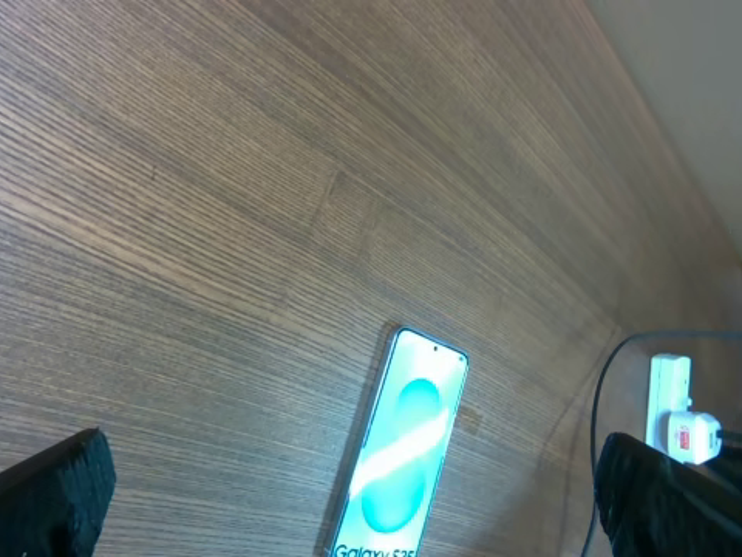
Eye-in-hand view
<question>Work out how far the gripper fingertips are from the phone at <425, 365>.</question>
<answer>22.7 centimetres from the fingertips.</answer>
